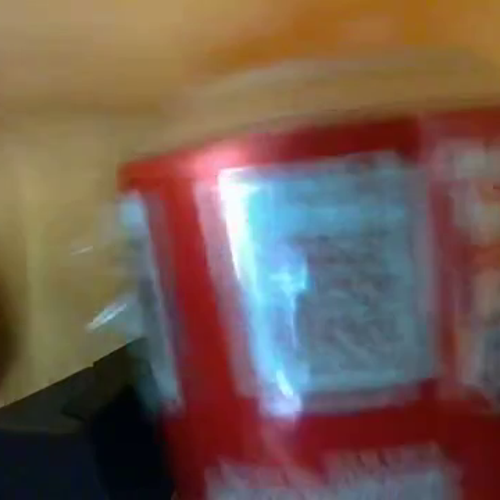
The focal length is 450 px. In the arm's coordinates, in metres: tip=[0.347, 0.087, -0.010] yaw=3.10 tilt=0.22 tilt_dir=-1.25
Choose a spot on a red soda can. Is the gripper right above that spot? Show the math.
Red soda can: at (357, 293)
Where the gripper would land: (359, 332)
Offset right in the picture ≈ 0.000 m
Offset up in the picture ≈ 0.022 m
Picture right, in the arm's axes = (cos(yaw), sin(yaw)) = (cos(3.10), sin(3.10)) = (-0.999, 0.042)
Picture up, in the arm's axes = (-sin(yaw), cos(yaw)) = (-0.042, -0.999)
Move = offset right · picture right + offset up · picture up = 0.000 · (-0.999, 0.042) + 0.022 · (-0.042, -0.999) = (-0.001, -0.022) m
New position = tip + move = (0.347, 0.087) + (-0.001, -0.022) = (0.346, 0.065) m
Length of the move = √((-0.001)² + (-0.022)²) = 0.022 m
Lined up (within 0.02 m)? 0.022 ≥ 0.02, so no
